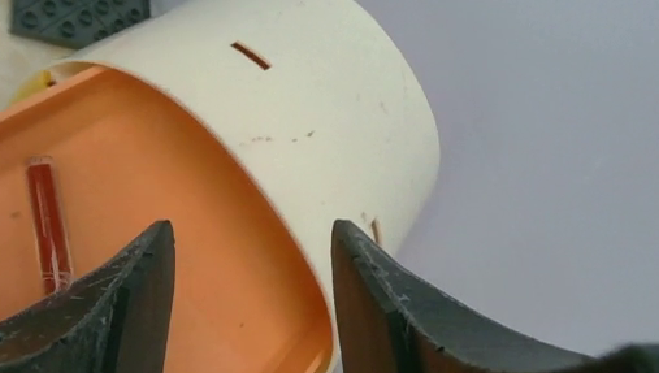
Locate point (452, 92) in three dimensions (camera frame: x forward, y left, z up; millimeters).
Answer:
(407, -86, 67)

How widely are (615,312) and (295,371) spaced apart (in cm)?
22.4

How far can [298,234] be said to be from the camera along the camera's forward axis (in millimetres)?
250

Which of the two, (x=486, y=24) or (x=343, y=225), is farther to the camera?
(x=486, y=24)

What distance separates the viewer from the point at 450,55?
0.40 meters

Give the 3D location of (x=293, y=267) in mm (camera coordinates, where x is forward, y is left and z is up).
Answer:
(328, 22, -46)

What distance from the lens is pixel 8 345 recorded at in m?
0.07

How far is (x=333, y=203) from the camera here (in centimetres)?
27.1

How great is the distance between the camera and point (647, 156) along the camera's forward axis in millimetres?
351

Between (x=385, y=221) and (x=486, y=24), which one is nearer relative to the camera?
(x=385, y=221)

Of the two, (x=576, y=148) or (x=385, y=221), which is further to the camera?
(x=576, y=148)

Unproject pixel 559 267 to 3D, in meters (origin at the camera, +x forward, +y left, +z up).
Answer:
(0.404, -0.155, -0.054)

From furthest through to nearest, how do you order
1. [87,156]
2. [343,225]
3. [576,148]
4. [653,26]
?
1. [576,148]
2. [653,26]
3. [87,156]
4. [343,225]

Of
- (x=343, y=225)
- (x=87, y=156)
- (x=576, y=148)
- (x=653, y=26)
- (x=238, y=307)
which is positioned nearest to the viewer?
(x=343, y=225)

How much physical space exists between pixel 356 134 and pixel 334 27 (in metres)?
0.07

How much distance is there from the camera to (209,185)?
1.009 feet

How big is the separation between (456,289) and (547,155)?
0.13m

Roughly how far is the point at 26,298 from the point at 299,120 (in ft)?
0.48

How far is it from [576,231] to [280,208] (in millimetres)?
233

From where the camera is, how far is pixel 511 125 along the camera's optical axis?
39.1 cm

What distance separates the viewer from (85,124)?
10.52 inches

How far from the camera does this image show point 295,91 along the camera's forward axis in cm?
27.8

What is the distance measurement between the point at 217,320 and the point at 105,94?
13.0cm
